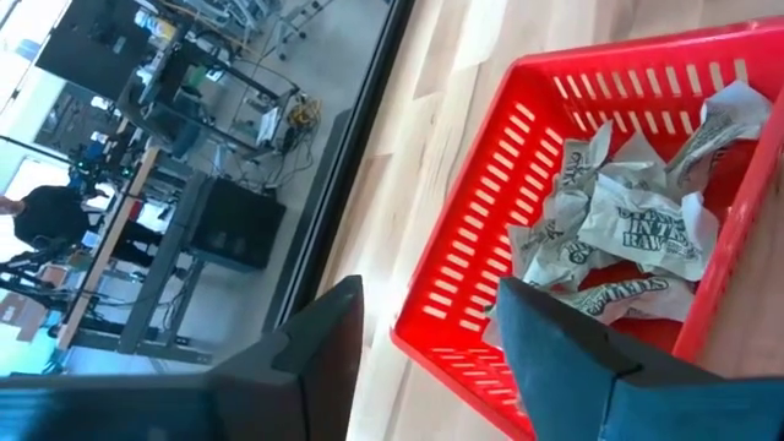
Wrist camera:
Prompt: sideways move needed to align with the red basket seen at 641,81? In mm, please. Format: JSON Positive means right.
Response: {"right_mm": 90}

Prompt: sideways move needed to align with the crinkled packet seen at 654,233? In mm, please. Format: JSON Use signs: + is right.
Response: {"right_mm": 90}

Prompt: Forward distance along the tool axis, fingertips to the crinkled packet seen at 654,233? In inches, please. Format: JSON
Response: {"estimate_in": 1.8}

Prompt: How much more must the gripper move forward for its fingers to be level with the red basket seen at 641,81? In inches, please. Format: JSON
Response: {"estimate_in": 2.9}

